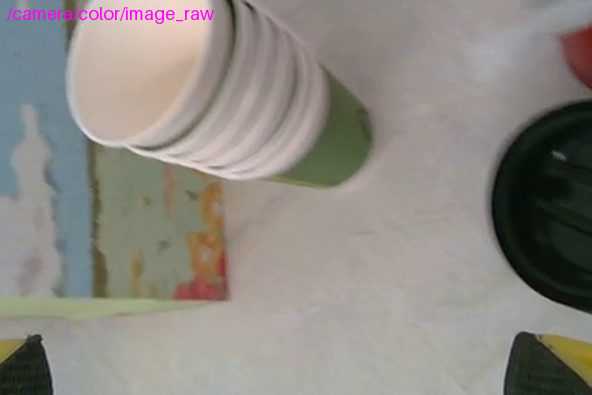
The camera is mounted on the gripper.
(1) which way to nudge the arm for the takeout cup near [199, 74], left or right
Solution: left
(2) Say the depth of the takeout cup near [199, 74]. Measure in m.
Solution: 0.233
